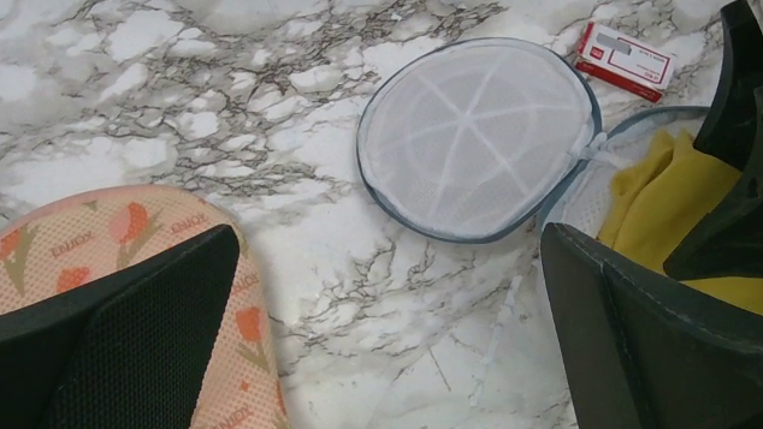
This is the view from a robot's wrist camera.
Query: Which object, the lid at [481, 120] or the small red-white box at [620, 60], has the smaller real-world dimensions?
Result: small red-white box
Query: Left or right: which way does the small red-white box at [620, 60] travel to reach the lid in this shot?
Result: left
